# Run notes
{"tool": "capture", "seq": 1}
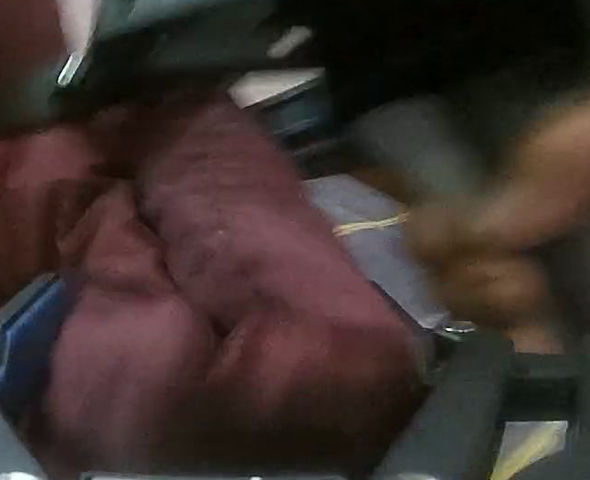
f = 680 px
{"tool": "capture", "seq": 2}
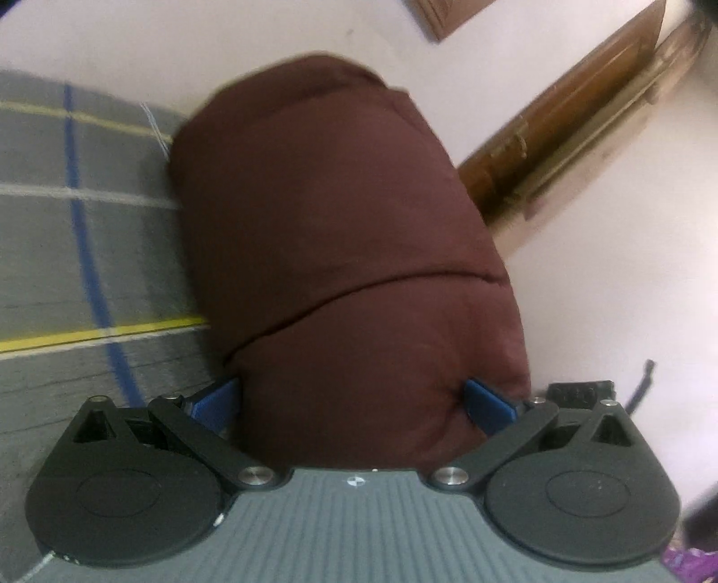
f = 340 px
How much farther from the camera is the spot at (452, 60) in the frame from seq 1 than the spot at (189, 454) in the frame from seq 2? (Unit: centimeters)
9.4 centimeters.
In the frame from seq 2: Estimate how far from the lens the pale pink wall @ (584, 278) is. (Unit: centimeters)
About 149.1 centimeters.
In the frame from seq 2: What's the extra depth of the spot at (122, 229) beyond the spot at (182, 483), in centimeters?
About 11.3 centimeters.
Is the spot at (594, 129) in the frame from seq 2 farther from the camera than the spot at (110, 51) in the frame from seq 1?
Yep.
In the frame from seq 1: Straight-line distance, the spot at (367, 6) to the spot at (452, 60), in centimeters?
About 2.9 centimeters.
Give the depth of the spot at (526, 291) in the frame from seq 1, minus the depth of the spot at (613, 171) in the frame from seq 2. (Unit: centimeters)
-120.1 centimeters.
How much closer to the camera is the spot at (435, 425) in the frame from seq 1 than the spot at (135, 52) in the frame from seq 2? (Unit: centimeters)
14.2 centimeters.
